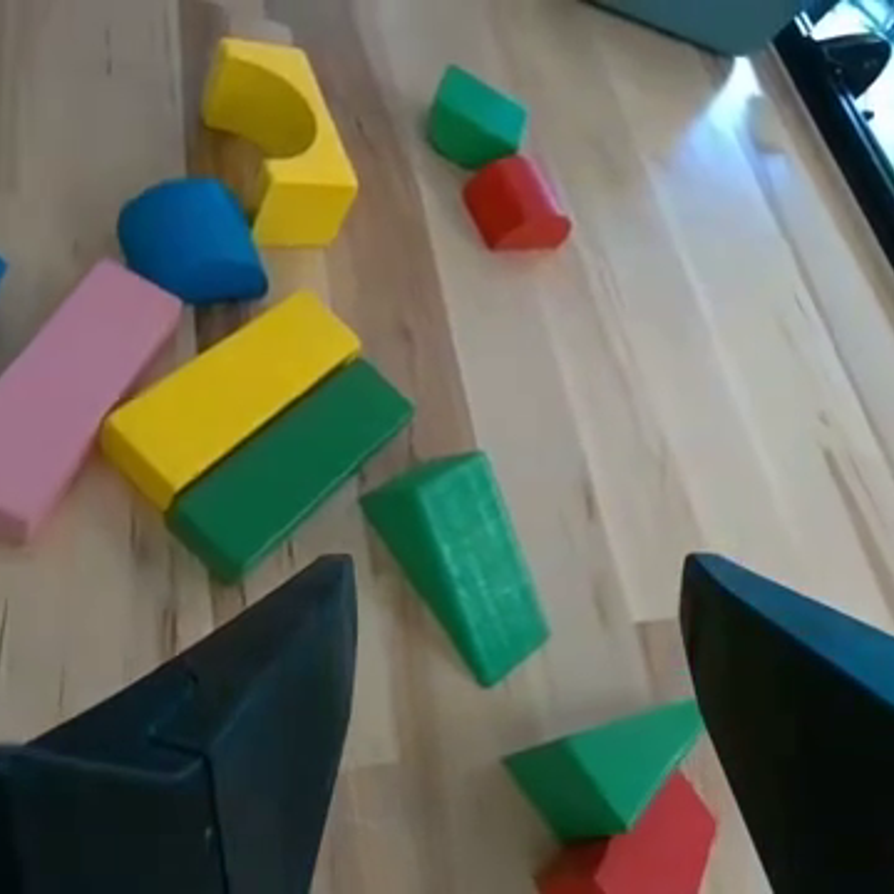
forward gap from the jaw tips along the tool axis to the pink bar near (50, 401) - 8.5 cm
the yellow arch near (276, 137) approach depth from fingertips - 19.4 cm
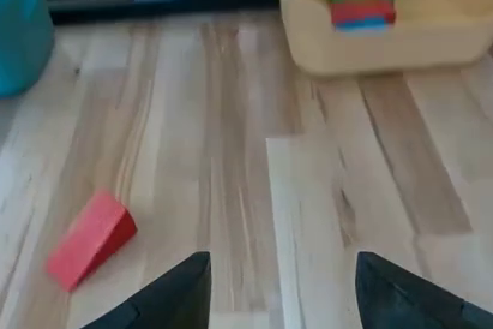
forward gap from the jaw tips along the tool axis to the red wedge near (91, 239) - 13.3 cm
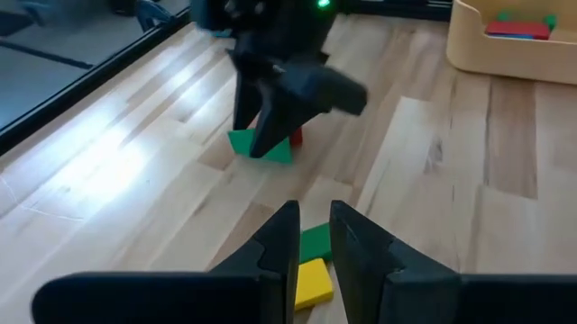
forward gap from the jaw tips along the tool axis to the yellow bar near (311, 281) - 6.4 cm
